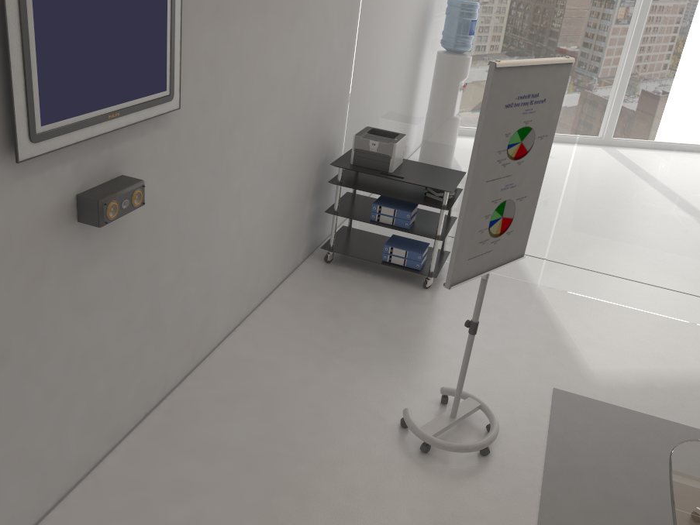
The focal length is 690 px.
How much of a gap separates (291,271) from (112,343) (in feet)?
7.69

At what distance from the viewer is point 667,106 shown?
16.3ft

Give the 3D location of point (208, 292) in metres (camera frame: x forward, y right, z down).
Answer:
(4.11, -0.84, 0.18)

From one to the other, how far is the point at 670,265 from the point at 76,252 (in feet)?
14.7

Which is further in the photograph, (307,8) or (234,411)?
(307,8)

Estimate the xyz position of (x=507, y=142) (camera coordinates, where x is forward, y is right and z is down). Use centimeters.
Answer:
(311, 72, -55)

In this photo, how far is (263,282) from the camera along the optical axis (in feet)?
16.2

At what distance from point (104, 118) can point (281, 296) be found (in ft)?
8.50

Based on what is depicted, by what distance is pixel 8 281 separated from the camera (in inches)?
98.2

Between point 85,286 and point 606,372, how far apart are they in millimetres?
3436

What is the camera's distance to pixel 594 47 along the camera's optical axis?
4.98 metres

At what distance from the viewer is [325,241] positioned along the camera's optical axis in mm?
6079

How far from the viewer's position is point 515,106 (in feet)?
9.98

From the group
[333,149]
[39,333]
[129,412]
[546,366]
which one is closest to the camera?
[39,333]

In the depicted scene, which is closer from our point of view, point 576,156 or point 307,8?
point 307,8

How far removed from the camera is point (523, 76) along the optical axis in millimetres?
2990

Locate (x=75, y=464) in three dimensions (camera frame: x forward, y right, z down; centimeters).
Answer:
(321, -127, 93)

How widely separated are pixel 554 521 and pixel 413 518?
71 centimetres

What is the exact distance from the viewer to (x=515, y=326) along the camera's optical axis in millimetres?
5125

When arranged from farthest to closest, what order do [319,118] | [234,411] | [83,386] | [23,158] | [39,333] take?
1. [319,118]
2. [234,411]
3. [83,386]
4. [39,333]
5. [23,158]

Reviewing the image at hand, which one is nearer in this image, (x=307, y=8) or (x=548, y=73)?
(x=548, y=73)

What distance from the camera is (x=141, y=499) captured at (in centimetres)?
322

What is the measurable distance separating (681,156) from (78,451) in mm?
4477
